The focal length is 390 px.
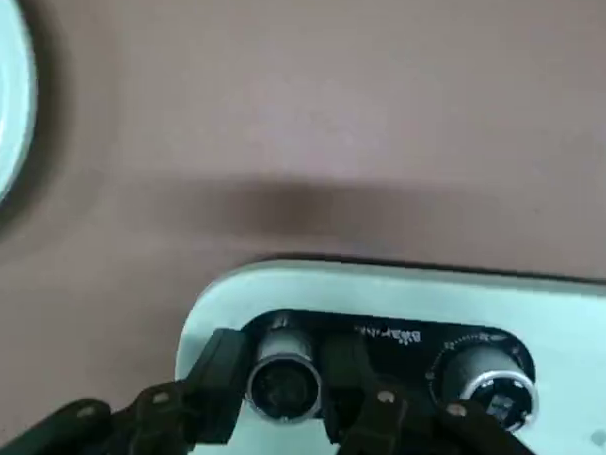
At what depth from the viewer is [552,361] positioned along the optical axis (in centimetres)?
16.7

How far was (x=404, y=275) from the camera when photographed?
169 millimetres

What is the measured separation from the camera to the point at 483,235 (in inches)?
8.43

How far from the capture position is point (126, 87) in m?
0.20

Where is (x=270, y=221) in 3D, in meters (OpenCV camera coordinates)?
(-0.018, -0.003, 0.215)

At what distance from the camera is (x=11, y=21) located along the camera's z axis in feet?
0.60

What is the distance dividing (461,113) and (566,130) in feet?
0.19

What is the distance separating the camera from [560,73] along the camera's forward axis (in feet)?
0.66

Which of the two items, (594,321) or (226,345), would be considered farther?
(594,321)

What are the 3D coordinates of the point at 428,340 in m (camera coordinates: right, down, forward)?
(0.055, 0.049, 0.167)

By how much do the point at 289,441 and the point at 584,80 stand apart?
237 mm

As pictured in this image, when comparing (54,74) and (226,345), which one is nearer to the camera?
(226,345)

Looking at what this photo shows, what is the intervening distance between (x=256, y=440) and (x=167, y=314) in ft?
0.29

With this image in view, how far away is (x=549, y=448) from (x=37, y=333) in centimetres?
27.6

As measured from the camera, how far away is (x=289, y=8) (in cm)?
19.8

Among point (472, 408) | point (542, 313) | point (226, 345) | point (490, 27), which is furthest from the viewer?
point (490, 27)

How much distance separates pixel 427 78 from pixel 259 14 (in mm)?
94

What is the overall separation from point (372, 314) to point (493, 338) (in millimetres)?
54

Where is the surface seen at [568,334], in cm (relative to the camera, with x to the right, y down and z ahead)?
(11.7, 4.7, 16.6)

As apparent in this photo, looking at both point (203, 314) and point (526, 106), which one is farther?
point (526, 106)

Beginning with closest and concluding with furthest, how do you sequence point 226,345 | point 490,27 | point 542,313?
point 226,345, point 542,313, point 490,27

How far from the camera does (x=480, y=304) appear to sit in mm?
164

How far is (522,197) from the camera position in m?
0.21
